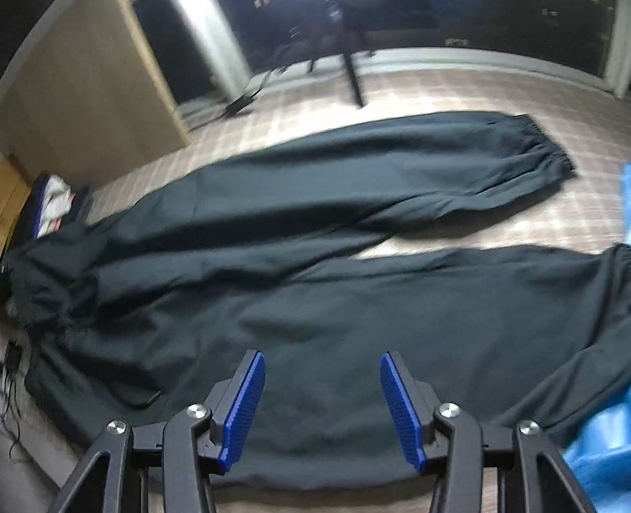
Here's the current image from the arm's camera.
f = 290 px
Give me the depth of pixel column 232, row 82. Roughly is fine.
46 centimeters
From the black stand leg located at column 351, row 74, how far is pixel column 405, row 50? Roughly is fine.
19 centimeters
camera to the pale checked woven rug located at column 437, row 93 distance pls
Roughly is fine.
36 centimeters
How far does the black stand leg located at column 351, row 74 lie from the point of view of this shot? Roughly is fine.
35 centimeters
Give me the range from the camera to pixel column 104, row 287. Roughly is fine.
27 centimeters
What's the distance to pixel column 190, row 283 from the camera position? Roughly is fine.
26 centimeters
